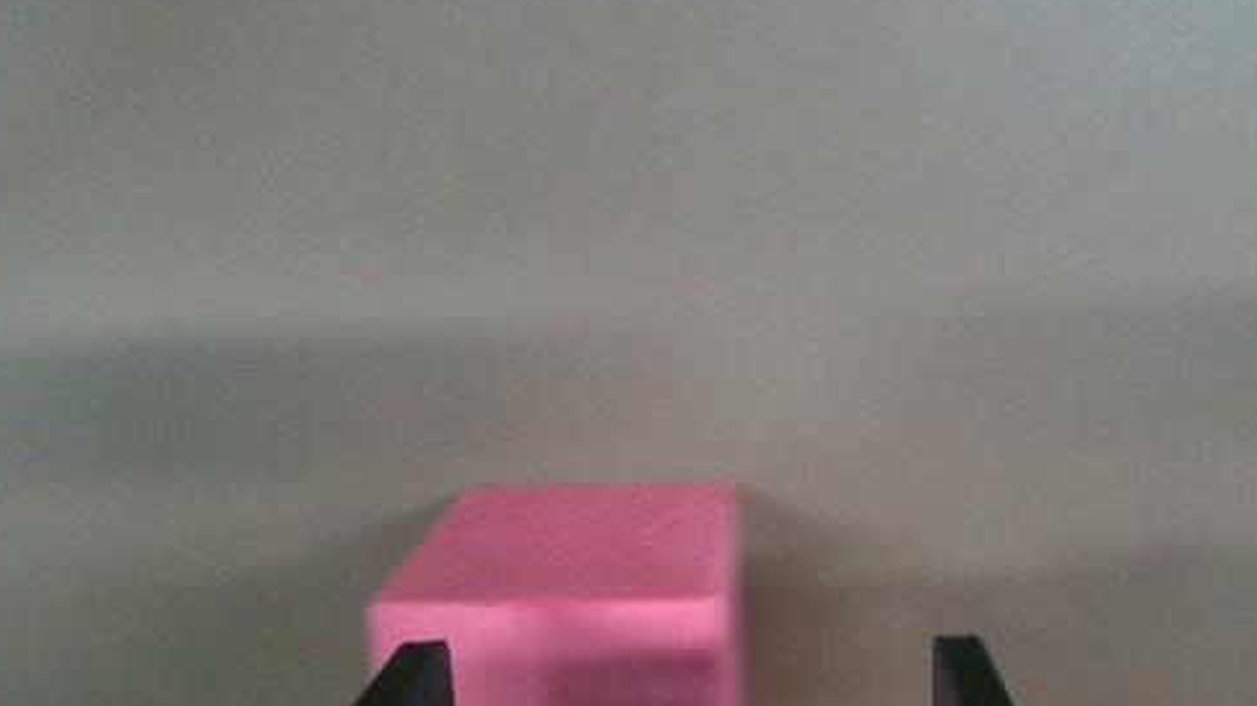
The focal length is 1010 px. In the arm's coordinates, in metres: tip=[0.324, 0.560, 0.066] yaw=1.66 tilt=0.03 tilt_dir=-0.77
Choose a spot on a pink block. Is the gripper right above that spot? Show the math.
Pink block: at (580, 600)
Where the gripper would land: (701, 627)
Error right in the image ≈ -0.021 m
Error up in the image ≈ 0.004 m
Image right, in the arm's axes = (cos(yaw), sin(yaw)) = (cos(1.66), sin(1.66)) = (-0.089, 0.996)
Image up, in the arm's axes = (-sin(yaw), cos(yaw)) = (-0.996, -0.089)
Move = error right × image right + error up × image up = -0.021 × (-0.089, 0.996) + 0.004 × (-0.996, -0.089) = (-0.002, -0.021) m
New position = tip + move = (0.324, 0.560) + (-0.002, -0.021) = (0.322, 0.539) m
Distance to move = √((-0.002)² + (-0.021)²) = 0.021 m
Lined up (within 0.02 m)? 0.021 ≥ 0.02, so no
